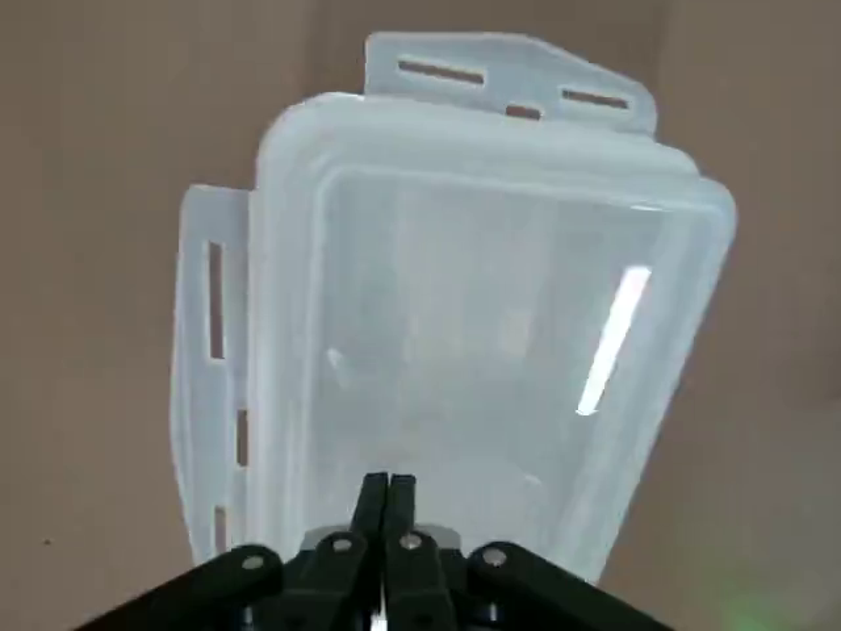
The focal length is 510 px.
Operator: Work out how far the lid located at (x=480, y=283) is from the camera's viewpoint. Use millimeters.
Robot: 254 mm.
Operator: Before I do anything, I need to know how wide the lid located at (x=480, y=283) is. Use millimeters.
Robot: 273 mm.
